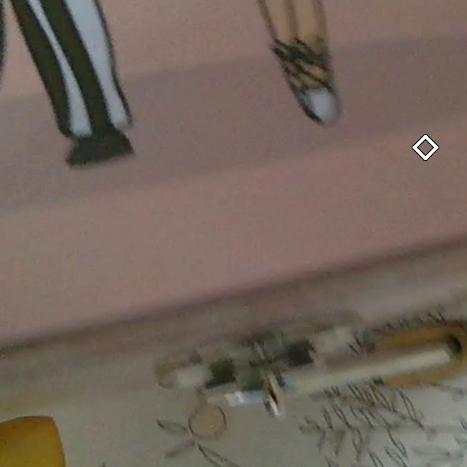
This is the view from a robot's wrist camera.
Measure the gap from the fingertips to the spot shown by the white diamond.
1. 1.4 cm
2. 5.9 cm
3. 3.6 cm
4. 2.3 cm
2. 5.9 cm
